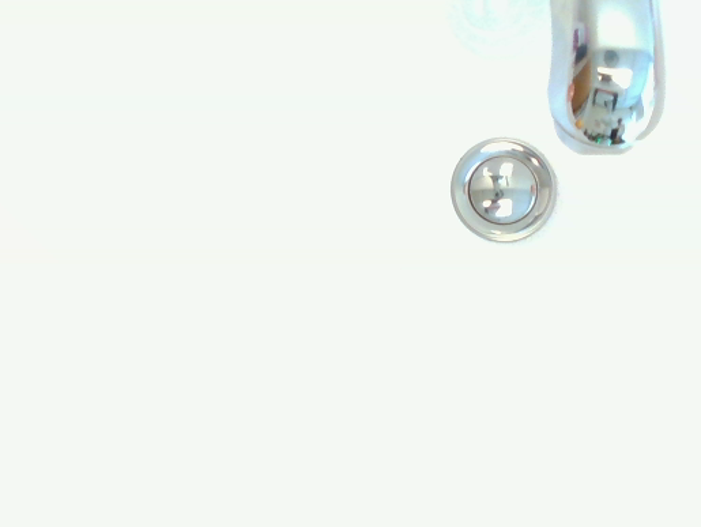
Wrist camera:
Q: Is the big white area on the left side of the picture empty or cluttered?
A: It is empty, with nothing lying on it.
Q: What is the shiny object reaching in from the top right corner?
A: It looks like the end of a chrome faucet spout.
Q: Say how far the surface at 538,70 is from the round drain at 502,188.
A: 7.5 cm
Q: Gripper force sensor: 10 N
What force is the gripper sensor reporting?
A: The gripper force sensor reads 10 N.
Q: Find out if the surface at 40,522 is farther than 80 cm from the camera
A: nope
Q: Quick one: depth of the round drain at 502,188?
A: 47.4 cm
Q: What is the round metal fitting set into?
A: A plain white surface, like a sink basin.
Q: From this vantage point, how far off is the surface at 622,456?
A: 46.9 cm
